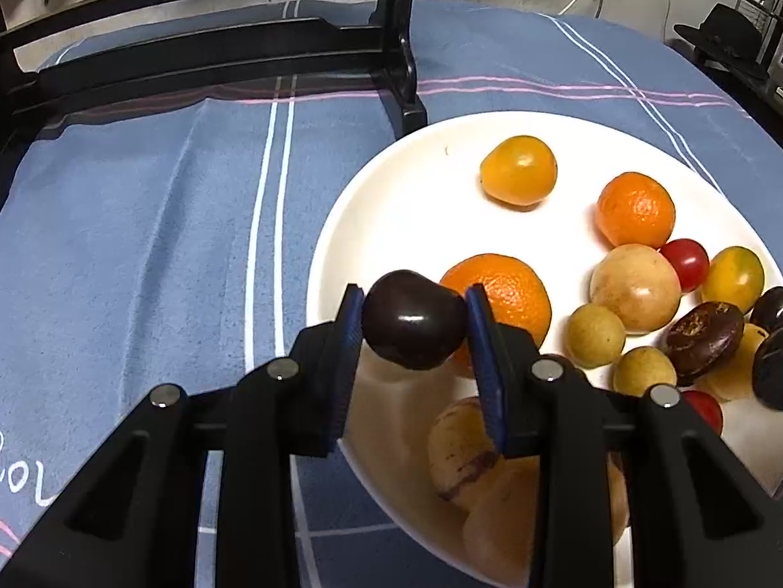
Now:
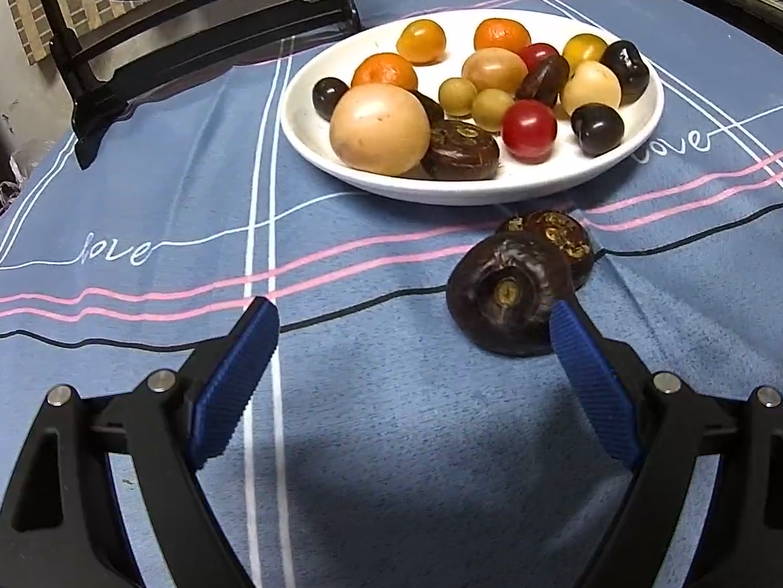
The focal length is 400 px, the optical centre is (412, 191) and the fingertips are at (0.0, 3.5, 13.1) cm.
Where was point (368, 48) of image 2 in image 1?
[435, 156]
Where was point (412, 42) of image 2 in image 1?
[513, 175]
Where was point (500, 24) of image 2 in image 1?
[646, 192]
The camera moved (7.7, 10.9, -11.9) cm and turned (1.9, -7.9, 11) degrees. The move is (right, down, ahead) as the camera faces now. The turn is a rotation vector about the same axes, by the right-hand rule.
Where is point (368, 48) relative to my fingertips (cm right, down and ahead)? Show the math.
Match in image 1: (435, 156)
Lens distortion: small
Corrected for the turn = (435, 156) rotated by (-1.9, 7.9, -11) degrees = (485, 160)
Parallax in x = 485 - 368 = 117 px
Pixels from centre = 485 - 412 = 73 px
Depth = (focal length * move right - pixels from centre * move ahead) / parallax = (400 * 7.7 - 73 * (-11.9)) / 117 = (3080 - (-868.7)) / 117 = 3948.7 / 117 = 33.7 cm
Right of the camera: about -3.9 cm
Down from the camera: about -12.7 cm
Offset = (right, down, depth) - fingertips = (-3.9, -12.7, 33.7) - (0.0, 3.5, 13.1) = (-3.9, -16.2, 20.6) cm
Would closing now pinch that exact spot? no
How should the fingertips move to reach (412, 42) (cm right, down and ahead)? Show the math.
Match in image 1: (513, 175)
Lens distortion: small
Corrected for the turn = (513, 175) rotated by (-1.9, 7.9, -11) degrees = (570, 163)
Parallax in x = 570 - 412 = 158 px
Pixels from centre = 570 - 412 = 158 px
Depth = (focal length * move right - pixels from centre * move ahead) / parallax = (400 * 7.7 - 158 * (-11.9)) / 158 = (3080 - (-1880.2)) / 158 = 4960.2 / 158 = 31.4 cm
Right of the camera: about 0.0 cm
Down from the camera: about -12.3 cm
Offset = (right, down, depth) - fingertips = (0.0, -12.3, 31.4) - (0.0, 3.5, 13.1) = (0.0, -15.8, 18.3) cm
Would closing now pinch that exact spot? no
